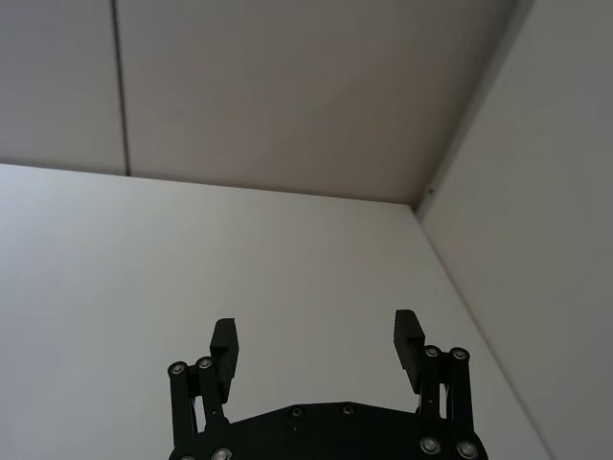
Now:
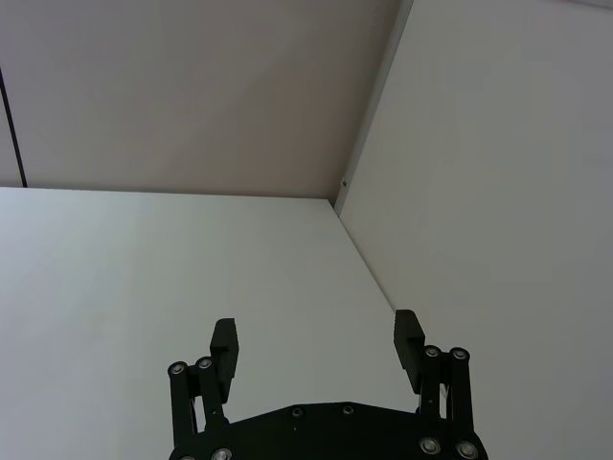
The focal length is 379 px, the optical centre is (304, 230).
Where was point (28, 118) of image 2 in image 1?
[136, 110]
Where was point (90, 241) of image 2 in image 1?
[183, 230]
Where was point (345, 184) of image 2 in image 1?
[431, 191]
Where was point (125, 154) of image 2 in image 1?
[218, 148]
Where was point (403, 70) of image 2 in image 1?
[515, 75]
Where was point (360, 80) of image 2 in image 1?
[461, 83]
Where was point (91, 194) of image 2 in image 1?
[183, 184]
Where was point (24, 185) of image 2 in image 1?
[126, 173]
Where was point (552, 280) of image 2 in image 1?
out of view
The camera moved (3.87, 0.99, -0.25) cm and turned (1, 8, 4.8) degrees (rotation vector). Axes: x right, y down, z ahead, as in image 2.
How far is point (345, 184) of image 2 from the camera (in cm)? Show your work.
Same point in image 1: (431, 191)
Lens distortion: small
Corrected for the turn = (431, 191) rotated by (-1, -8, -4.8) degrees = (371, 191)
Disparity in x = 371 − 345 = 26 px
Pixels from centre = 371 − 304 = 67 px
Depth = (focal length × move right − pixels from centre × move ahead) / disparity = (379 × 3.87 − 67 × (-0.25)) / 26 = (1466.73 − (-16.75)) / 26 = 1483.48 / 26 = 57.1 cm
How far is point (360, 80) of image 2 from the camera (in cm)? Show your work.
Same point in image 1: (461, 83)
Lens distortion: small
Corrected for the turn = (461, 83) rotated by (-1, -8, -4.8) degrees = (390, 87)
Disparity in x = 390 − 360 = 30 px
Pixels from centre = 390 − 304 = 86 px
Depth = (focal length × move right − pixels from centre × move ahead) / disparity = (379 × 3.87 − 86 × (-0.25)) / 30 = (1466.73 − (-21.5)) / 30 = 1488.23 / 30 = 49.6 cm
